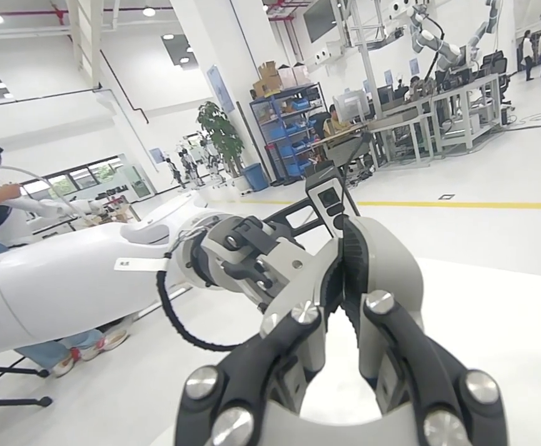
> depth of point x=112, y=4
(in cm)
637.1 cm
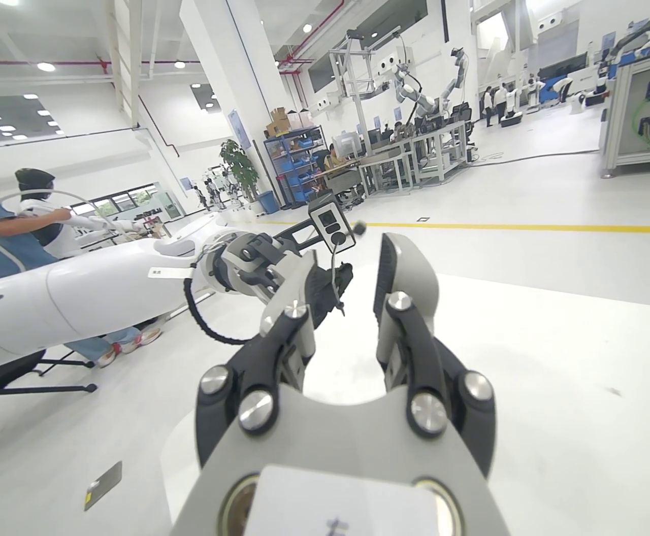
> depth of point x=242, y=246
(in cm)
19.4 cm
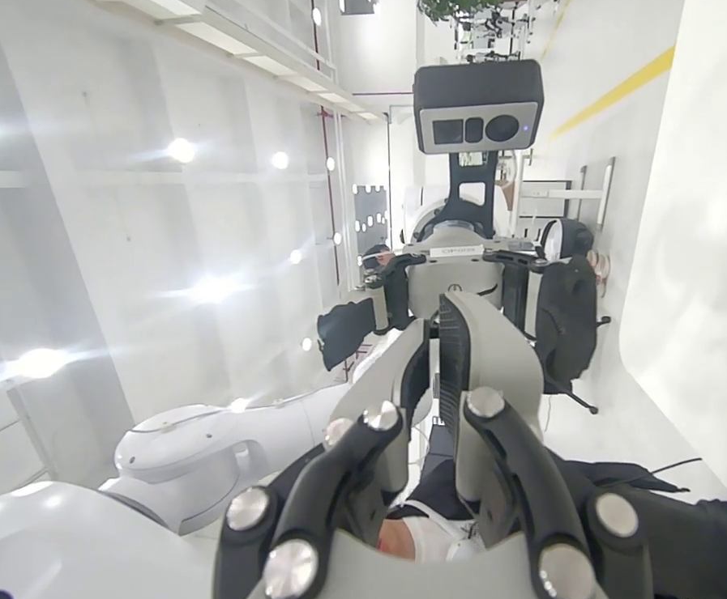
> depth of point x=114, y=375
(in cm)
413.7 cm
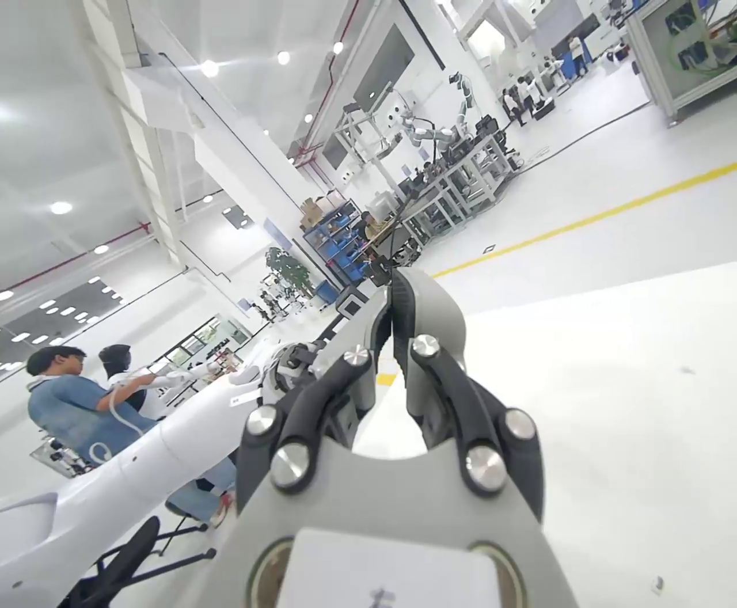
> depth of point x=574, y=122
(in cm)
403.5 cm
